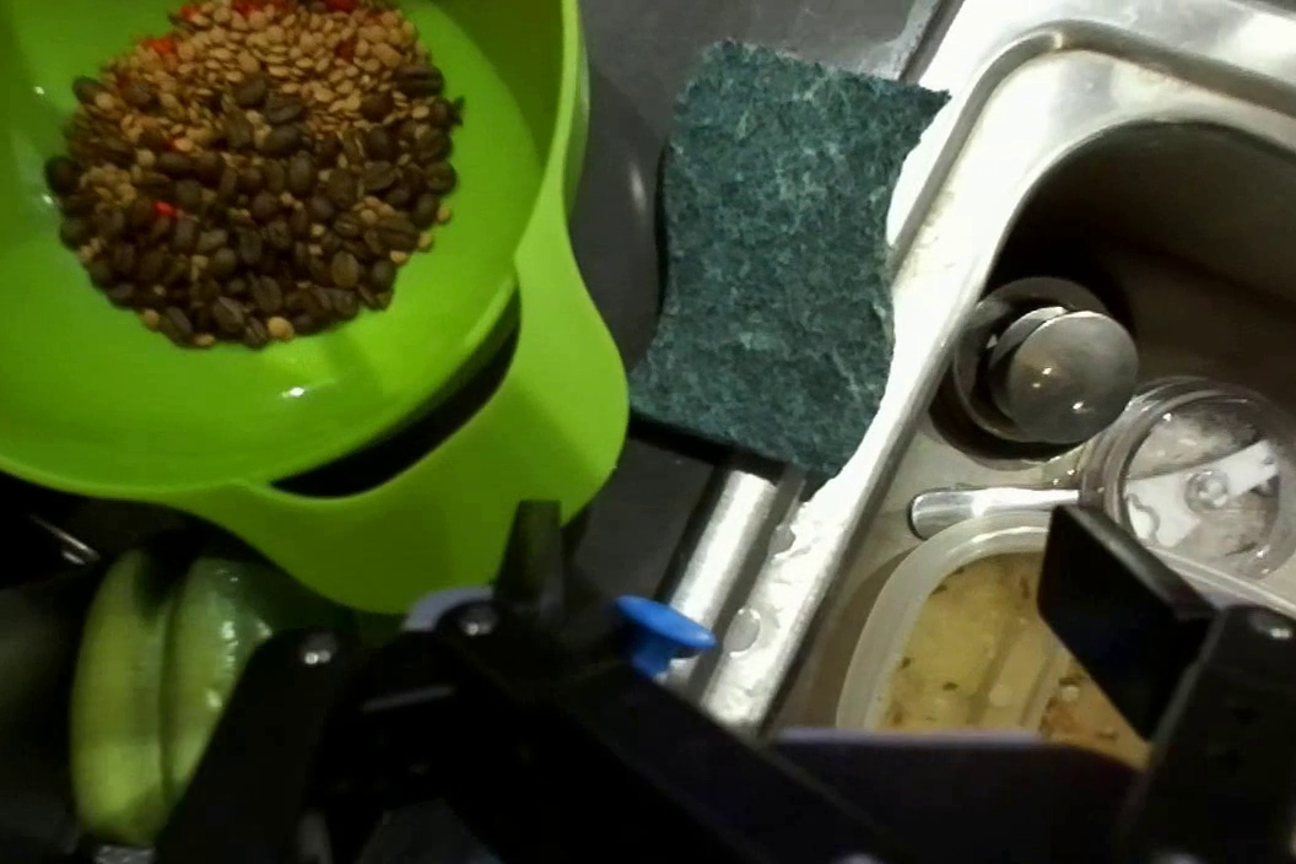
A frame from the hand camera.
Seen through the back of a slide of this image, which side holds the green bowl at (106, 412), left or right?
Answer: Right
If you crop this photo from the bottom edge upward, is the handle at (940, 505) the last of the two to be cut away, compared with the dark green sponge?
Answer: No
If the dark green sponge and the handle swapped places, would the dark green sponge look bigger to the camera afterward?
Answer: No
